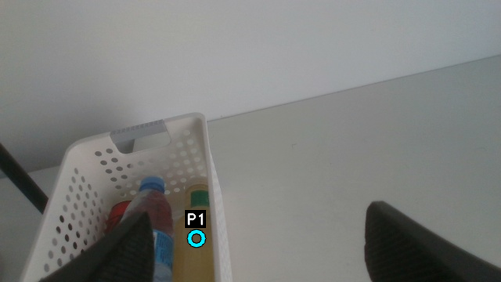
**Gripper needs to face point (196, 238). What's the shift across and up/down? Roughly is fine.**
7 cm to the left / 18 cm down.

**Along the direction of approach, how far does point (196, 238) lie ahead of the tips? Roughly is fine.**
Roughly 24 cm.

